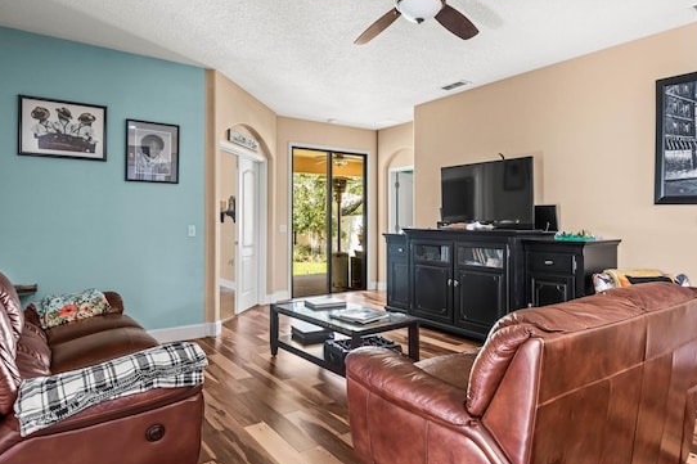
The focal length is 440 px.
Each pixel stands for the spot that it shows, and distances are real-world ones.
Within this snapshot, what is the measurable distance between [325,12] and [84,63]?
2.29m

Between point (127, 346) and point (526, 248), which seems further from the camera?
point (526, 248)

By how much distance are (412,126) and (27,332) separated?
596cm

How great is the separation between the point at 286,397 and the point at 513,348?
2.07 meters

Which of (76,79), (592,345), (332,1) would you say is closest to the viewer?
(592,345)

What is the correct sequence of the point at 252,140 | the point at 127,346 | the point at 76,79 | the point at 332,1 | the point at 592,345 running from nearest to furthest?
the point at 592,345 < the point at 127,346 < the point at 332,1 < the point at 76,79 < the point at 252,140

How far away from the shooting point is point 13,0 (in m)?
3.03

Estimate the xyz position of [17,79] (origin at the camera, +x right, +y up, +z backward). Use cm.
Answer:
(-277, 128, -352)

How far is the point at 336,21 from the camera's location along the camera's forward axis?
134 inches

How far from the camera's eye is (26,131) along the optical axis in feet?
11.7

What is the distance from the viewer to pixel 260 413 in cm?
280

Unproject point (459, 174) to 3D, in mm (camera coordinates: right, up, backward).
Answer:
(1284, 674, -5149)

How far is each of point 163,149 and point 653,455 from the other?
4.28 m

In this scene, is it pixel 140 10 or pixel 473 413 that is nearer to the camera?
pixel 473 413

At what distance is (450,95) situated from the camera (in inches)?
215

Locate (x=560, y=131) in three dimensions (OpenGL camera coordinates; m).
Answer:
(2.08, 0.99, -4.41)

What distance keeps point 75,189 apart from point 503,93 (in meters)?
4.44

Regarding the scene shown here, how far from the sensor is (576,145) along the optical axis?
4.30 m

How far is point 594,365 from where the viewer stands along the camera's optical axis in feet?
4.86

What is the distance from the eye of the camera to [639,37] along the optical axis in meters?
3.80

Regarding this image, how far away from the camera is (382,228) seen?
7.71 meters

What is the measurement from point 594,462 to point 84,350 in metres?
2.51

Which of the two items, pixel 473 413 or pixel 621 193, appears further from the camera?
pixel 621 193
